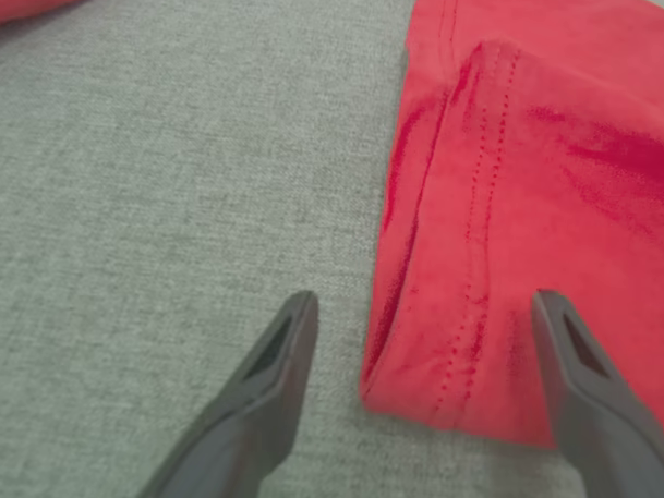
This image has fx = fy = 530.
Guess how far pixel <364, 144> is from the lens. (Unit: cm) No need to be exact.
17
Work out how far pixel <457, 195> is from the camera's viewpoint. (Unit: cm) No need to be exact.
14
whats closer to the camera pixel <285, 32> or pixel <611, 378>
pixel <611, 378>
I want to know how far pixel <361, 71> is from the camera. (Unit: cm) No need to be exact.
19
Pixel <117, 378> vs pixel <661, 454>: is the first one nearer the camera?
No.
I want to know how far pixel <457, 195> is from pixel <364, 144>. (Unit: cm) No need to be exact.
4
